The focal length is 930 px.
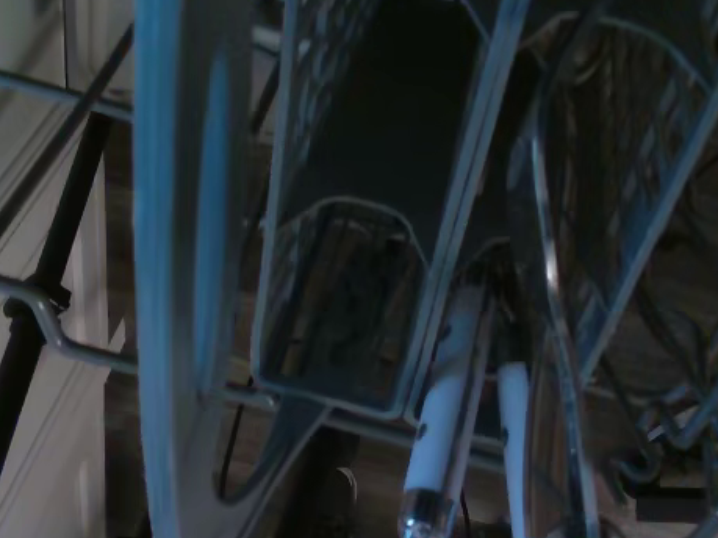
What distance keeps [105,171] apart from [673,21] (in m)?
1.128

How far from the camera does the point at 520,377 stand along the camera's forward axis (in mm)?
249

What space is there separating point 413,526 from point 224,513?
0.046 metres

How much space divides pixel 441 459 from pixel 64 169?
2.822ft

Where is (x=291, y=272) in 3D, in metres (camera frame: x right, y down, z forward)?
(-0.019, 0.001, 0.268)

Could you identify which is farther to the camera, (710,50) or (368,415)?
(368,415)

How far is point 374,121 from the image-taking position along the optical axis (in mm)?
255

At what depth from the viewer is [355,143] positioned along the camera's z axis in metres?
0.247

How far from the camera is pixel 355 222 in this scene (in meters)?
0.301

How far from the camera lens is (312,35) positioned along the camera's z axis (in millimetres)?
208

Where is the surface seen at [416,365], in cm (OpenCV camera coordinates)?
(1.5, 2.5, 24.3)

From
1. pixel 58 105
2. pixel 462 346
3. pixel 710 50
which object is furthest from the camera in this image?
pixel 58 105

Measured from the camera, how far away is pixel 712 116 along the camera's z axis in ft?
0.591

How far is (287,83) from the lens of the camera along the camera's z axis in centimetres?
19.3

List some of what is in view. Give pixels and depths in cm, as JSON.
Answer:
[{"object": "cutlery basket", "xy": [360, 225], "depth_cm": 30.0}]

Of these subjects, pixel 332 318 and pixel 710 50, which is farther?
pixel 332 318

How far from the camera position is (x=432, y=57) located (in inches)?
11.05

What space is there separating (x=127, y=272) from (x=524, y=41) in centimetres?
122.8
